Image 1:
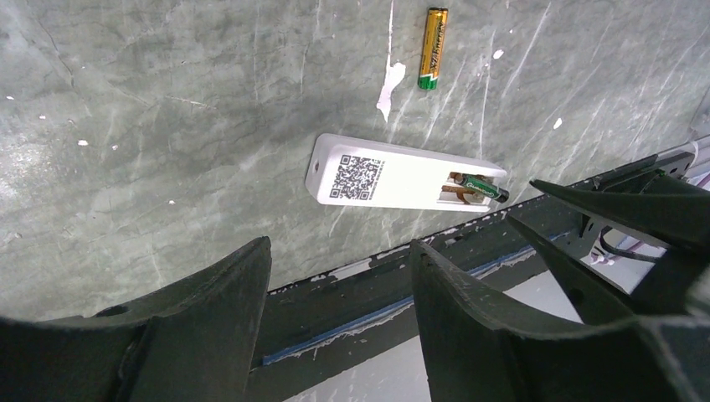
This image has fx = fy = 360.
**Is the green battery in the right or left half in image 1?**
right

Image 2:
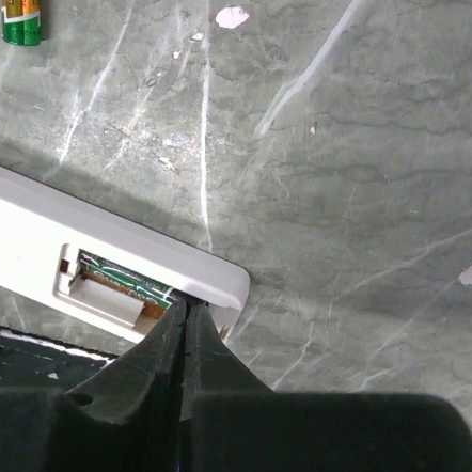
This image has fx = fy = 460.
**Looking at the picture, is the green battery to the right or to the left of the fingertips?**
left

